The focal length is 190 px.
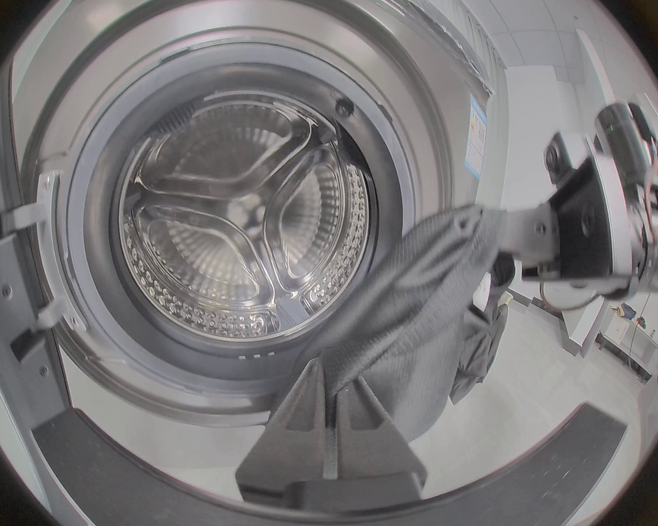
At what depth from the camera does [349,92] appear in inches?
4.35

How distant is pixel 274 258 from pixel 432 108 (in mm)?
416

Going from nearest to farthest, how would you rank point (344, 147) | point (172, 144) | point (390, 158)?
point (390, 158)
point (344, 147)
point (172, 144)

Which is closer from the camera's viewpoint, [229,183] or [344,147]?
[344,147]

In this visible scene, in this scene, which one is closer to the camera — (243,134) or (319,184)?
(243,134)

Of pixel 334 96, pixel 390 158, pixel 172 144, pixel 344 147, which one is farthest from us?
pixel 172 144

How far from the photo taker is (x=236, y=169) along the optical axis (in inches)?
13.26

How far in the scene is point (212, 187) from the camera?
328mm

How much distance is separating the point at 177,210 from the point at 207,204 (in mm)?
66

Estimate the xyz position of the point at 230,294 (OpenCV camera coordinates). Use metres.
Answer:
(-0.246, 0.080, 0.430)

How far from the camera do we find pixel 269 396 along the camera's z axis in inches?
7.60

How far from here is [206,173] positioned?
31.5 cm

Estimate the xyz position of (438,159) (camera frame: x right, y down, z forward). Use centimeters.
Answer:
(12.6, -11.9, 17.8)

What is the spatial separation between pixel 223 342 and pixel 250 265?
0.781 feet

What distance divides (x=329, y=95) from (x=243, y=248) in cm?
36.1

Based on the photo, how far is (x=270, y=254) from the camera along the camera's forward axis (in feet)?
1.431

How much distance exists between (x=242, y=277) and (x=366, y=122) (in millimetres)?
421

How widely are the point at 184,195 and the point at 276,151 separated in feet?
0.717

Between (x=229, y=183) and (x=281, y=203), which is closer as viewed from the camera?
(x=229, y=183)

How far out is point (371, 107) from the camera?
0.402 ft

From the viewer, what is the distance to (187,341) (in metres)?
0.184

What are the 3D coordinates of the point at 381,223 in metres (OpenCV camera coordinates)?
(0.066, -0.050, 0.226)

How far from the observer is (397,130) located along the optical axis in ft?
0.497
